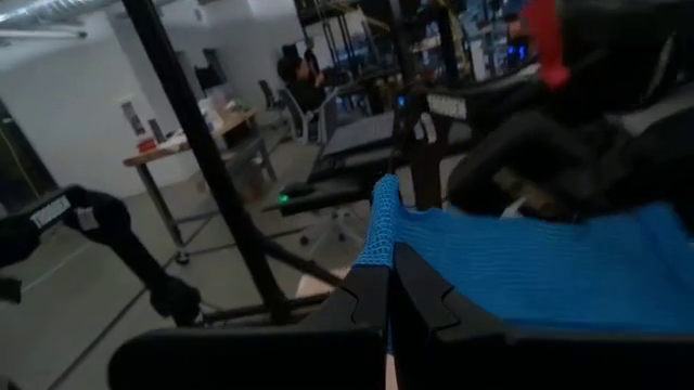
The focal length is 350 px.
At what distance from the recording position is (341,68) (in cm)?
445.9

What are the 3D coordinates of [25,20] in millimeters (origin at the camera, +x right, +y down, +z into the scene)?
(-3450, -1878, 3702)

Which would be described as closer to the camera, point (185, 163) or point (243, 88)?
point (185, 163)

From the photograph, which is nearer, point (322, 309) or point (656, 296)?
point (322, 309)

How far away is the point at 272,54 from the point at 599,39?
5.711m

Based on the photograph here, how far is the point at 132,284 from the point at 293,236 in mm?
1421

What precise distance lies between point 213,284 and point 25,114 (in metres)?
3.830

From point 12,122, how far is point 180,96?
216.73 inches

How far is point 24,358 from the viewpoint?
2388 mm

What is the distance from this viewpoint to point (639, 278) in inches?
6.05

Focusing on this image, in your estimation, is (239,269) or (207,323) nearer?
(207,323)

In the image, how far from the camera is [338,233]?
2704 mm

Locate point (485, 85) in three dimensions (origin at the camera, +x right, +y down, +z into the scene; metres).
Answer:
(0.121, -0.100, 0.312)

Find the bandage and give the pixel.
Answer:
(521,272)

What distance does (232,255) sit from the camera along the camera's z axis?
10.001 ft

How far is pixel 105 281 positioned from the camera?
123.26 inches

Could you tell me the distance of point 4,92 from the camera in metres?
4.233

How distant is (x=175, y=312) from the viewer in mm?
808
